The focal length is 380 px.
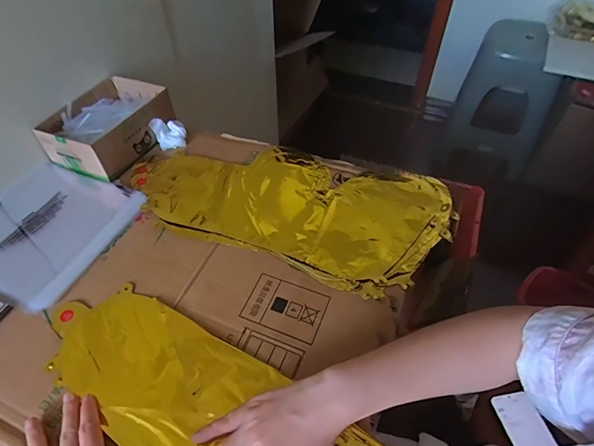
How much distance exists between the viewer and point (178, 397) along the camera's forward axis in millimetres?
367

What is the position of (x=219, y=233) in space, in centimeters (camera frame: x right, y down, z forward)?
(-10.6, 1.5, 51.2)

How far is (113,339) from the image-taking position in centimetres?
40.9

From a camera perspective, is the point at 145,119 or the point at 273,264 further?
the point at 145,119

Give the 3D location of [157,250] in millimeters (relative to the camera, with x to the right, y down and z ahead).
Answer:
(-190, 37, 500)

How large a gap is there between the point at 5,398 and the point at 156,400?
0.523 feet

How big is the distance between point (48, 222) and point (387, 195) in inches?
19.55

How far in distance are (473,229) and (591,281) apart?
9.94 inches

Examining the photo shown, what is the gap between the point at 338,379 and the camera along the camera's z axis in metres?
0.33

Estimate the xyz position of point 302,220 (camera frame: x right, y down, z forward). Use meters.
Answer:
(0.007, -0.003, 0.527)

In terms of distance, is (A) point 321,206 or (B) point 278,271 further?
(A) point 321,206

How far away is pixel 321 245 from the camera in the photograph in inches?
19.75

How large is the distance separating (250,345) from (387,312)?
164mm

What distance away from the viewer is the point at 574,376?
30.0cm

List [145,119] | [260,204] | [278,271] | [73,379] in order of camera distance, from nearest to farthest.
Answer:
[73,379] → [278,271] → [260,204] → [145,119]

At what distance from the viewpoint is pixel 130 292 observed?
1.474 ft

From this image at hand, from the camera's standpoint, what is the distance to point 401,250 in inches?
19.80

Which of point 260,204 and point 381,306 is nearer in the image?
point 381,306

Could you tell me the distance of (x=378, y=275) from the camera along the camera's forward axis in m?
0.47

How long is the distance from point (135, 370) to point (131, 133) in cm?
38.1

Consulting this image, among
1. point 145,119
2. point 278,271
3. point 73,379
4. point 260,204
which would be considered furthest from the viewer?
point 145,119

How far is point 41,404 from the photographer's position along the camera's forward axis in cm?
36.2
